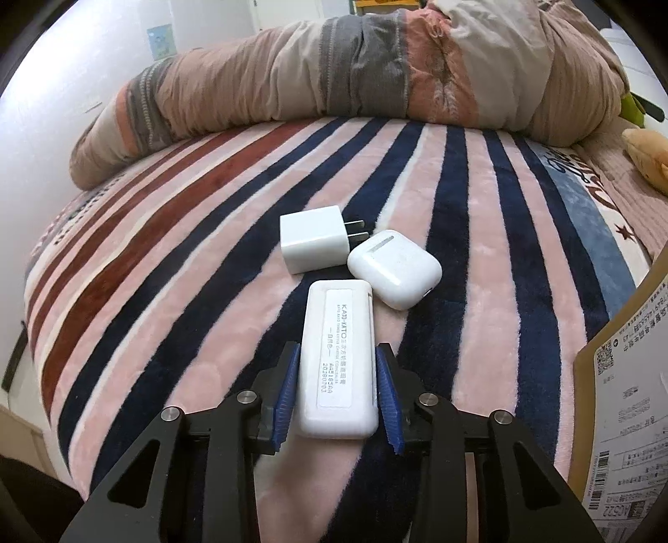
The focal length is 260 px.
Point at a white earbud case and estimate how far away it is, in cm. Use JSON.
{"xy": [394, 268], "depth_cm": 14.1}
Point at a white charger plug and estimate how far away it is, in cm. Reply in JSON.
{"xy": [313, 244], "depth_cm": 15.6}
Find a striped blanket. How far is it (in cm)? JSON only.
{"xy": [166, 291], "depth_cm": 17.1}
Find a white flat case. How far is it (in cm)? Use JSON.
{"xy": [339, 359], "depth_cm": 10.7}
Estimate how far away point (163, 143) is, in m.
0.52
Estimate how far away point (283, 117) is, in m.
0.44
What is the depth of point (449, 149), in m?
0.29
